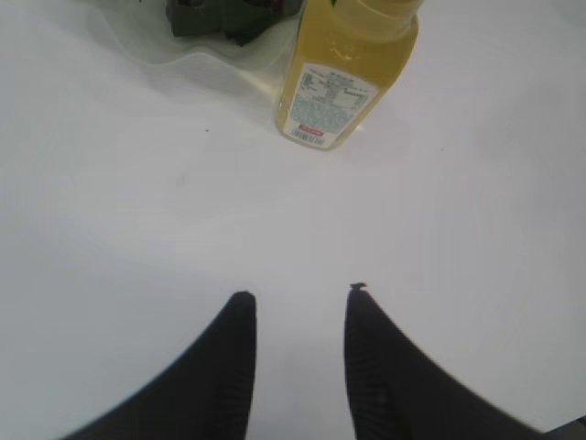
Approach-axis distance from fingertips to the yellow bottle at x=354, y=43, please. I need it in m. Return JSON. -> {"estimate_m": 0.131}
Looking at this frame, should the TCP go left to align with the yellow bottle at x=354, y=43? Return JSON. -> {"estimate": false}
